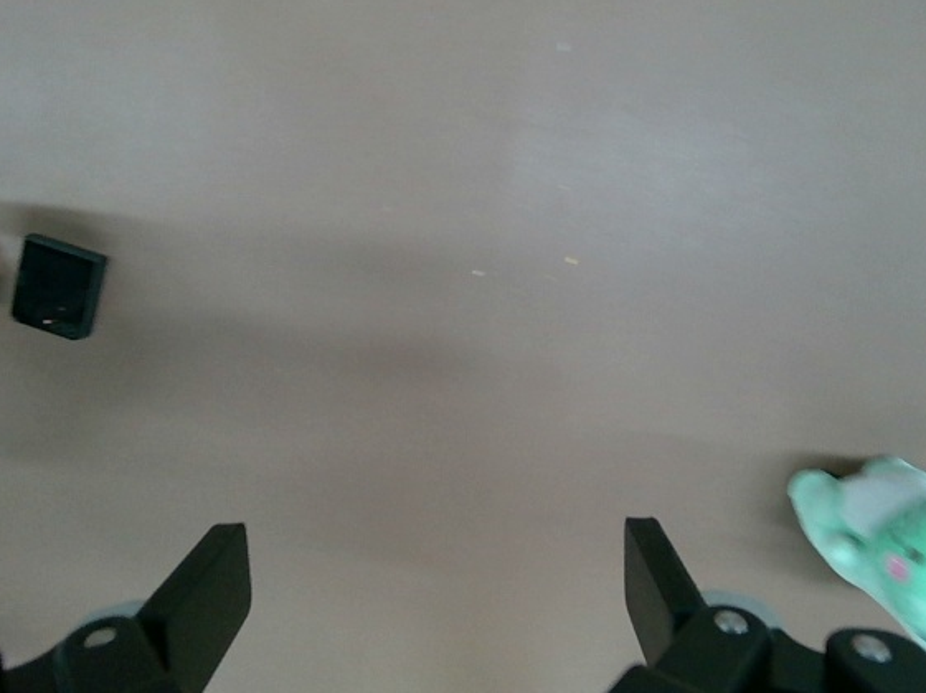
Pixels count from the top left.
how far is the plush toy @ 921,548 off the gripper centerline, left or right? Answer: 301 millimeters right, more or less.
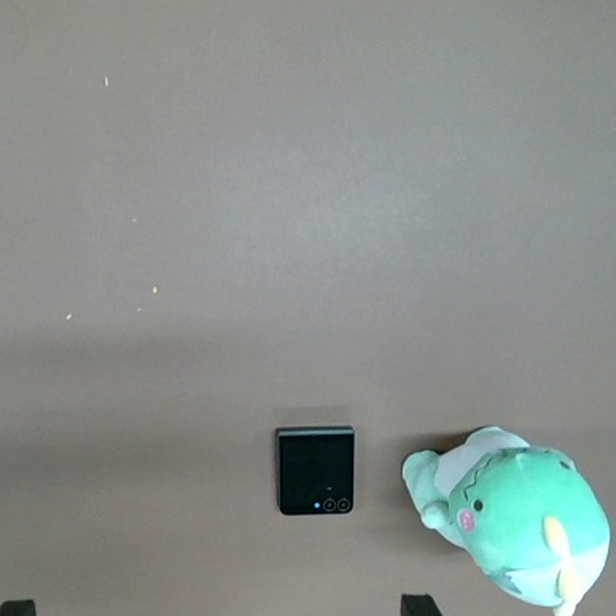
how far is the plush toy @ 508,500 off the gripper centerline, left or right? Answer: 182 millimeters right, more or less.
